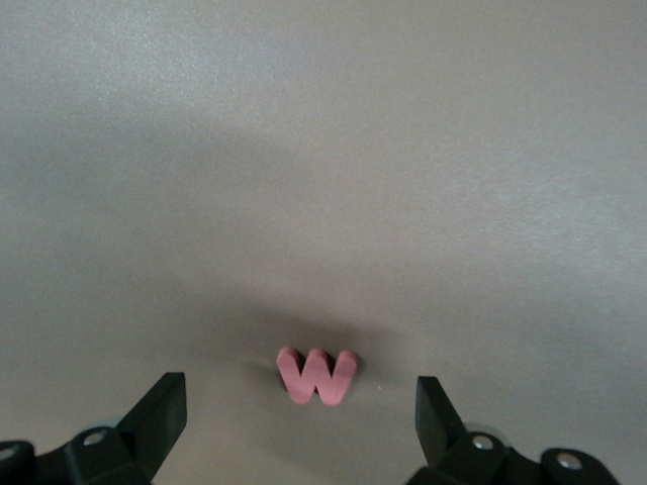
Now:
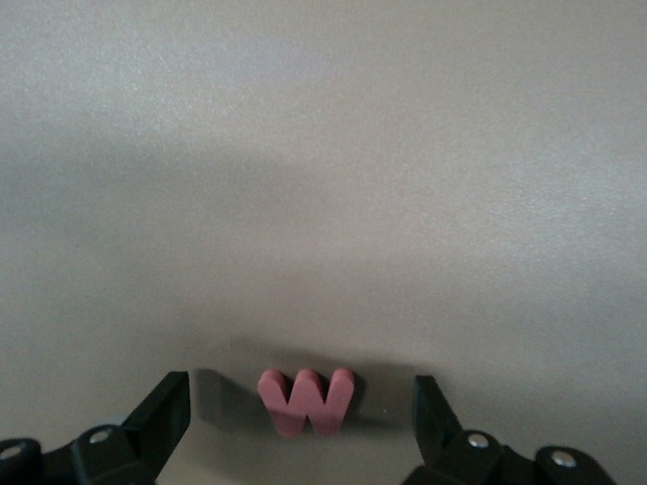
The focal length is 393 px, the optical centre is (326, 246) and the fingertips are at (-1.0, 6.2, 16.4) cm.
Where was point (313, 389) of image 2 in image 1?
[322, 365]
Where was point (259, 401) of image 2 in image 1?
[275, 371]
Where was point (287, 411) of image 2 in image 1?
[300, 382]
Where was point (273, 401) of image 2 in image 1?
[289, 373]
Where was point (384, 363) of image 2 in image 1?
[384, 347]
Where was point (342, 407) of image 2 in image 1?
[345, 382]
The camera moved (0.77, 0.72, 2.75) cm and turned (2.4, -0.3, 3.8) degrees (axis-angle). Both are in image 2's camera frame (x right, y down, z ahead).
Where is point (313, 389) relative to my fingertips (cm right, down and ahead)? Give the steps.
Same point in image 1: (322, 365)
Lens distortion: small
Without the rotation = (322, 365) rotated by (-2.4, 0.3, -3.8) degrees = (333, 383)
Parallax in x = 333 - 313 = 20 px
Pixels from centre = 333 - 326 = 7 px
Depth = (focal length * move right - pixels from centre * move ahead) / parallax = (393 * 0.77 - 7 * 2.75) / 20 = (302.61 - 19.25) / 20 = 283.36 / 20 = 14.2 cm
Right of the camera = (x - centre x) * depth / focal length = (313 - 326) * 14.2 / 393 = -0.5 cm
Down from the camera = (y - centre y) * depth / focal length = (389 - 246) * 14.2 / 393 = 5.2 cm
From the fingertips = (right, down, depth) - fingertips = (-0.5, 5.2, 14.2) - (-1.0, 6.2, 16.4) = (0.5, -1.0, -2.2) cm
Would closing now pinch that exact spot? maybe
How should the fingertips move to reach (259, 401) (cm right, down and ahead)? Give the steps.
Same point in image 1: (275, 371)
Lens distortion: small
Without the rotation = (275, 371) rotated by (-2.4, 0.3, -3.8) degrees = (285, 392)
Parallax in x = 285 - 259 = 26 px
Pixels from centre = 285 - 326 = -41 px
Depth = (focal length * move right - pixels from centre * move ahead) / parallax = (393 * 0.77 - (-41) * 2.75) / 26 = (302.61 - (-112.75)) / 26 = 415.36 / 26 = 16.0 cm
Right of the camera = (x - centre x) * depth / focal length = (259 - 326) * 16.0 / 393 = -2.7 cm
Down from the camera = (y - centre y) * depth / focal length = (401 - 246) * 16.0 / 393 = 6.3 cm
From the fingertips = (right, down, depth) - fingertips = (-2.7, 6.3, 16.0) - (-1.0, 6.2, 16.4) = (-1.7, 0.1, -0.4) cm
Would closing now pinch that exact spot? yes
